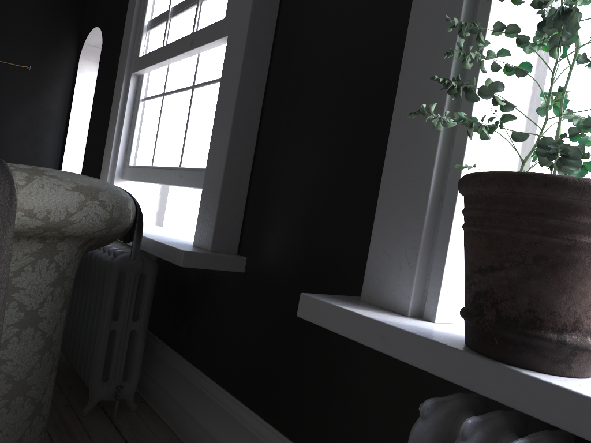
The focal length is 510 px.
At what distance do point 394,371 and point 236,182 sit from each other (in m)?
1.11

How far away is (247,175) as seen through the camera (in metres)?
2.25

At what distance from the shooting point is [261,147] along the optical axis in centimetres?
223

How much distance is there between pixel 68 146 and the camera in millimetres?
5329

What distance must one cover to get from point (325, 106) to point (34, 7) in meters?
4.53

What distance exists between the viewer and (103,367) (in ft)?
8.17

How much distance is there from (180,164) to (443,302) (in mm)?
1903

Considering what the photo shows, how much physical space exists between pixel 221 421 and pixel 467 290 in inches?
58.7

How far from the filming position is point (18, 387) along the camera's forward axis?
1.69 meters

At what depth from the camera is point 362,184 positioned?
1695 mm

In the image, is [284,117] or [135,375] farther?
[135,375]

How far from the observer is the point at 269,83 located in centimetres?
224

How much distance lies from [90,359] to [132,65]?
6.57 feet

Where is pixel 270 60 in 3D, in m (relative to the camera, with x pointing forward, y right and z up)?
(2.26, -0.11, 0.76)

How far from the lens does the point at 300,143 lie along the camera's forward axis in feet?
6.56

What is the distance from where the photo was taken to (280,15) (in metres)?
2.24

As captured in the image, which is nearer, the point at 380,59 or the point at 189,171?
the point at 380,59

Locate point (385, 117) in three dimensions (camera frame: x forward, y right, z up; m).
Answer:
(1.65, 0.29, 0.37)

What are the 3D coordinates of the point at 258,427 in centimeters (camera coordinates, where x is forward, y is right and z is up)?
(197, -14, -75)

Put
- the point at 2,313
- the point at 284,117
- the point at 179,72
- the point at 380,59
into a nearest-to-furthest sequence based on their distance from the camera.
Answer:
the point at 2,313 < the point at 380,59 < the point at 284,117 < the point at 179,72

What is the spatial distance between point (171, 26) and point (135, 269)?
1.52 meters

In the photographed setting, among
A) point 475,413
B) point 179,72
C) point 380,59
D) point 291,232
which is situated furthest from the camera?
point 179,72

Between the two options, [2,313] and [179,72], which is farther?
[179,72]
